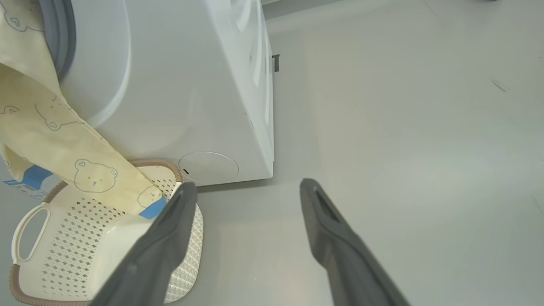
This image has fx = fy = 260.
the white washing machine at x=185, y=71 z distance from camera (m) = 0.32
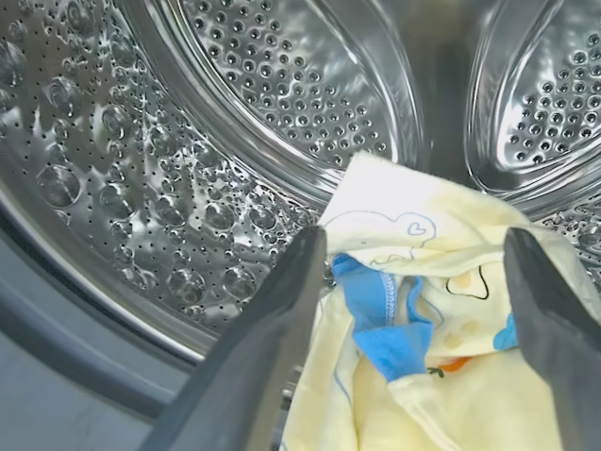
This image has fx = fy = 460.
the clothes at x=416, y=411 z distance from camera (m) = 0.16
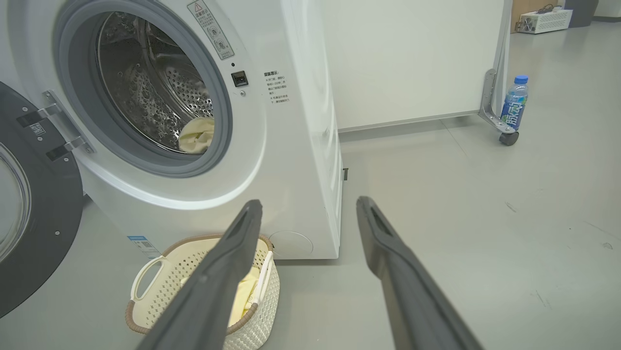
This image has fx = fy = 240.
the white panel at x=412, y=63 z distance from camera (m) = 0.91
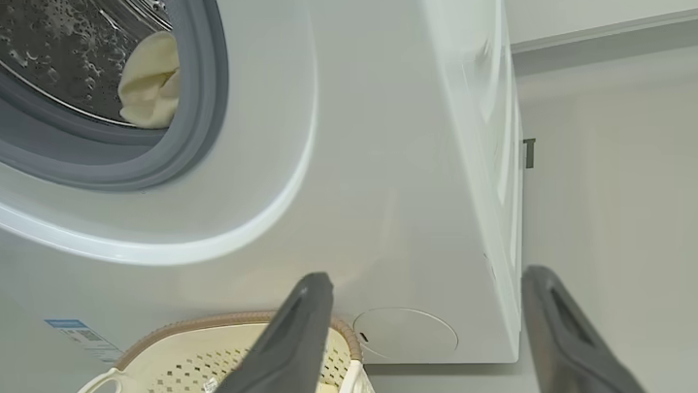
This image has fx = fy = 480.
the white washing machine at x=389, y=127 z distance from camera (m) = 0.32
